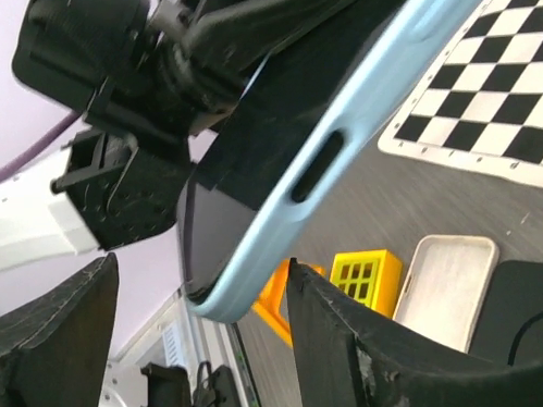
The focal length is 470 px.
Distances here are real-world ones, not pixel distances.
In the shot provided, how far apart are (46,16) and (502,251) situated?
0.41m

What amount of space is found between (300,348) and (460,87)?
527 mm

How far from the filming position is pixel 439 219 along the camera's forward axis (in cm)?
50.7

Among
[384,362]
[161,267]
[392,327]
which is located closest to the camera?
[384,362]

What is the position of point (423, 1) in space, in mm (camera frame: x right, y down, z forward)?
(29, -39, 97)

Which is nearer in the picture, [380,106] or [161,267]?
[380,106]

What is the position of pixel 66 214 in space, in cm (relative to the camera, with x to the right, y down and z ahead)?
(-12.3, 0.7, 27.0)

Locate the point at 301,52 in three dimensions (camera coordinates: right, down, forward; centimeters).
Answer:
(0.8, -4.4, 14.1)

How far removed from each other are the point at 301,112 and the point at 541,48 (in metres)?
0.51

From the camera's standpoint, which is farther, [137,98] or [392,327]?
[137,98]

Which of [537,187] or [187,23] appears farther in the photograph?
[537,187]

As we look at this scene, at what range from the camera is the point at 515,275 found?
418 mm

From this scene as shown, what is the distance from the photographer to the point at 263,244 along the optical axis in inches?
4.40

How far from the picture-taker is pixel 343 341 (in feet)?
0.29

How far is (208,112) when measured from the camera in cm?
24.5

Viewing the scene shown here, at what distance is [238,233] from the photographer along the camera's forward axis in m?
0.12

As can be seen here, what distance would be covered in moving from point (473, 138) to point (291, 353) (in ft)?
1.01

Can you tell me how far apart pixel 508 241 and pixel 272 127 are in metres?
0.38

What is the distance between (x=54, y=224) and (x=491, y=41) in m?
0.53

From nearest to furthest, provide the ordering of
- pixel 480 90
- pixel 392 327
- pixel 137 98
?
pixel 392 327, pixel 137 98, pixel 480 90

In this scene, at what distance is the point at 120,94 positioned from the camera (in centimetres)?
24.8

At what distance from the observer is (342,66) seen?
0.362ft

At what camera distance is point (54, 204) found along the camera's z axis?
26.5 centimetres
